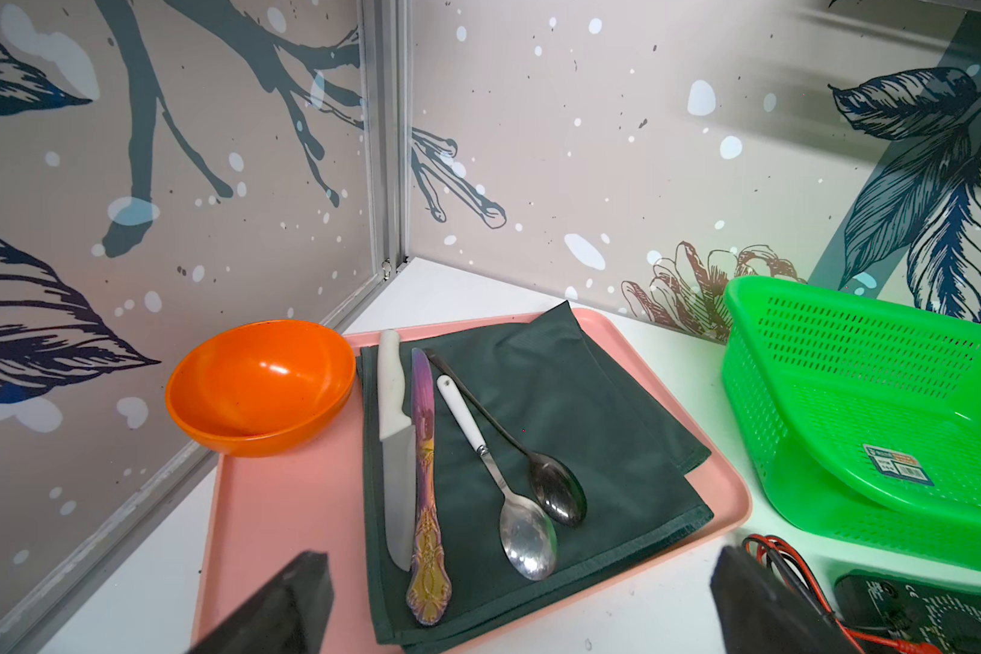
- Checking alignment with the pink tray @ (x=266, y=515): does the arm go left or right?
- Left.
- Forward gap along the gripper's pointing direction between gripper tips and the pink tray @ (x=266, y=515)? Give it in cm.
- Approximately 12.4 cm.
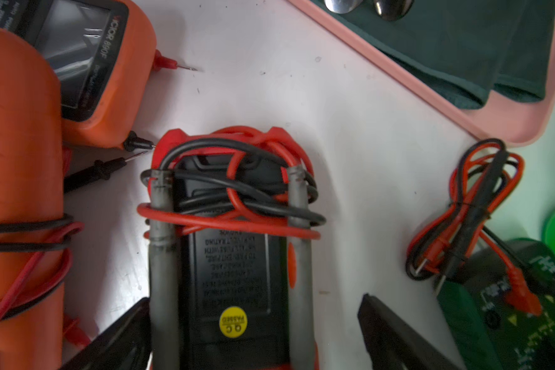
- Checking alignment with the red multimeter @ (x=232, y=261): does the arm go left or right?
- Left.
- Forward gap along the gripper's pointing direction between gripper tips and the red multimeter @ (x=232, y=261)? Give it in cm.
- Approximately 0.7 cm.
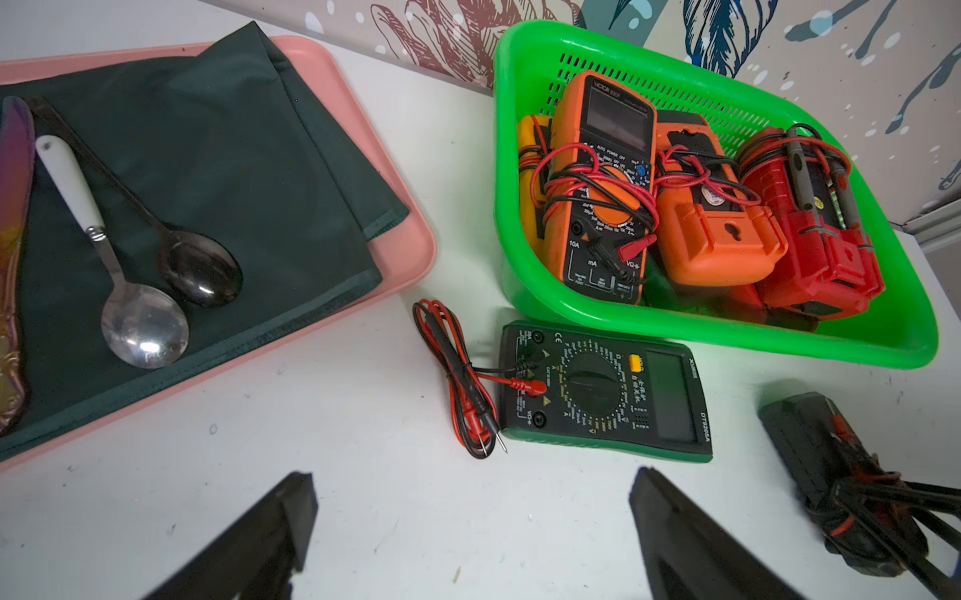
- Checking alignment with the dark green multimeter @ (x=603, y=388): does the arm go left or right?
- Right.
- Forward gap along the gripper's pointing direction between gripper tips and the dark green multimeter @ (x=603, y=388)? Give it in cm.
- Approximately 12.9 cm.
